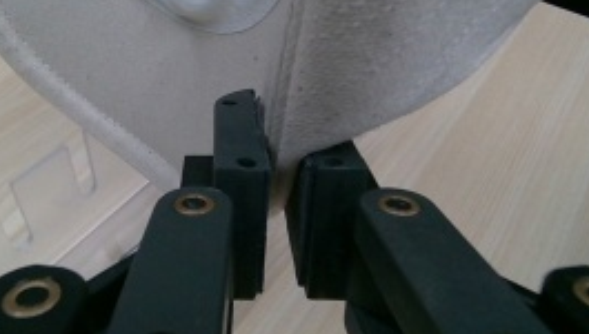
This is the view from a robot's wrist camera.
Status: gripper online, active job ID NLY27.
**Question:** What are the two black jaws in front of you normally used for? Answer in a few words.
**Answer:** Gripping and holding objects

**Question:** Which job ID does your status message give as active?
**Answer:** The active job ID is NLY27.

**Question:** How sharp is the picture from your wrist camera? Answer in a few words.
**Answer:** Slightly soft and low-resolution

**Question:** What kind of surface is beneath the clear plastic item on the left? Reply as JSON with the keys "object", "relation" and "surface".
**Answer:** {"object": "clear plastic item", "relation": "on", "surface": "light wood-grain surface"}

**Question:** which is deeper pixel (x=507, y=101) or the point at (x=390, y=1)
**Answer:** The more distant is pixel (x=507, y=101).

